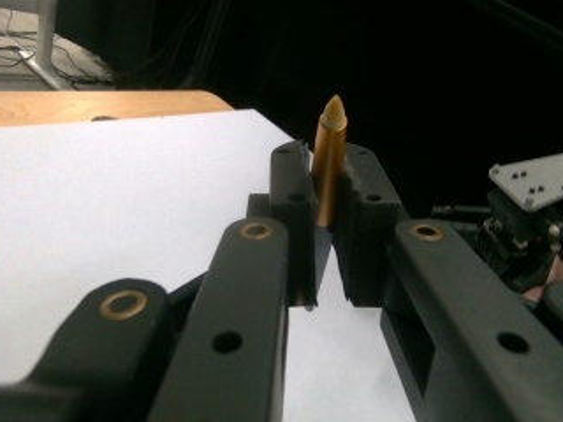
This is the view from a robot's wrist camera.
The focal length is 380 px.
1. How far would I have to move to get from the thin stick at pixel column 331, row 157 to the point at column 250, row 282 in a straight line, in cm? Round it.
roughly 5 cm
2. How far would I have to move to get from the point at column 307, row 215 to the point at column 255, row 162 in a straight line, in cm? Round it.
roughly 43 cm
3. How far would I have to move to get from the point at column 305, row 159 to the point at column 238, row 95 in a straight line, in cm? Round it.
roughly 164 cm
